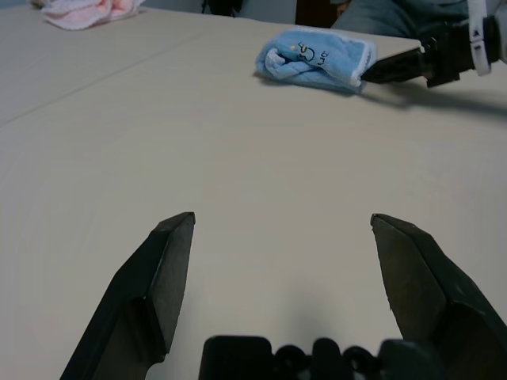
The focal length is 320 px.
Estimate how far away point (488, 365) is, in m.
0.067
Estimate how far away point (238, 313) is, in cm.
18.8
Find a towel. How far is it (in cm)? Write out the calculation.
Position in the image: (317, 58)
Edges: (262, 49), (368, 67)
Apparent size = sqrt((368 - 262)^2 + (67 - 49)^2) = 108 px
Physical size: about 14.6 cm
Distance = focal length * physical size / apparent size = 320 * 14.6 / 108 = 43.3 cm
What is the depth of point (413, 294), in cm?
9.1
